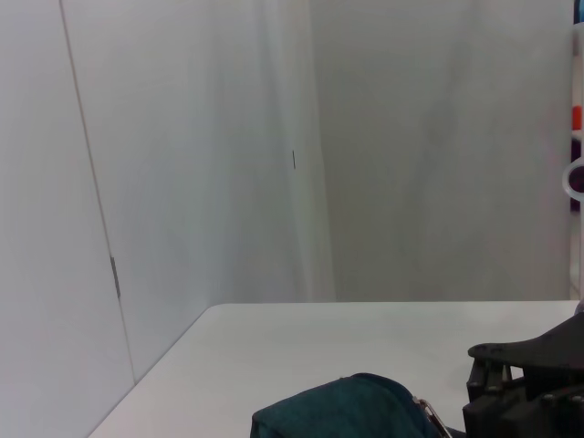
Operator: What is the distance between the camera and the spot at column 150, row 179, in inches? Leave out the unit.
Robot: 25.4
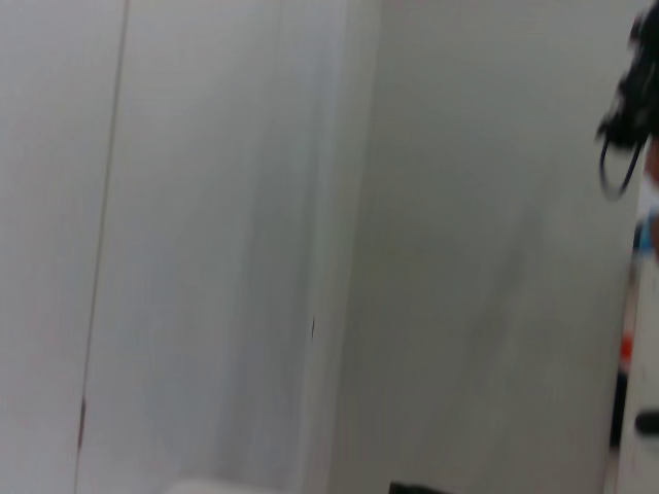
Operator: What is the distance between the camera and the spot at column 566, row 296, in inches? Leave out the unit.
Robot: 62.2
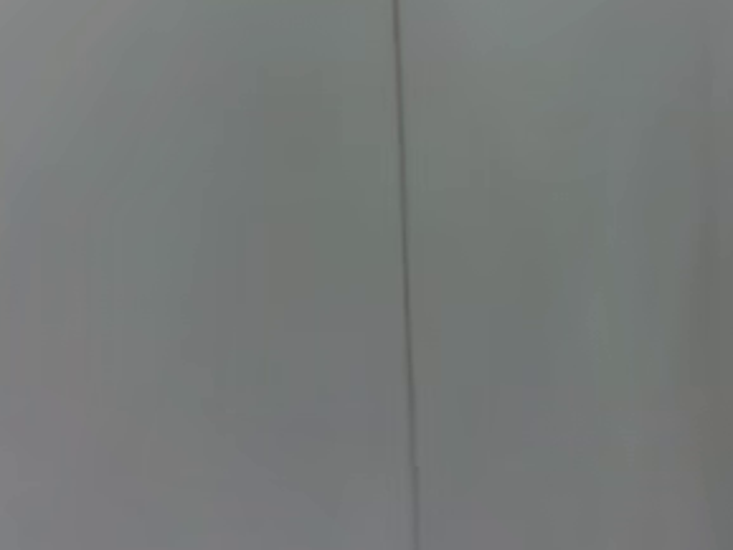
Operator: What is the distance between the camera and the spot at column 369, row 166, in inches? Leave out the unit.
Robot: 26.6
